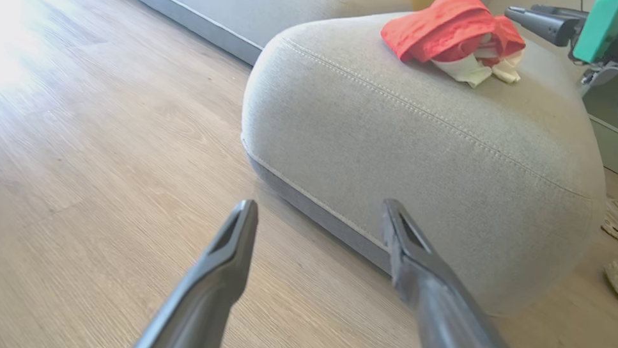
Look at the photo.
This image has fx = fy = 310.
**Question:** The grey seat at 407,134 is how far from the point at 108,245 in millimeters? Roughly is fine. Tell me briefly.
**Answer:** Approximately 505 mm.

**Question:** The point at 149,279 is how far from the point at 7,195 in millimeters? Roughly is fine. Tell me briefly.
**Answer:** Approximately 302 mm.

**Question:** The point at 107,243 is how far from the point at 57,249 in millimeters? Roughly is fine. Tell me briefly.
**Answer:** Approximately 67 mm.

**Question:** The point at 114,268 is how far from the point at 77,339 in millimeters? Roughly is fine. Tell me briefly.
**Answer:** Approximately 107 mm.

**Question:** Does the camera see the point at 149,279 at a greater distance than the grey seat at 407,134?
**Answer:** Yep

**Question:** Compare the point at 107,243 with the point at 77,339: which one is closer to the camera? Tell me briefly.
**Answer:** Should be the point at 77,339.

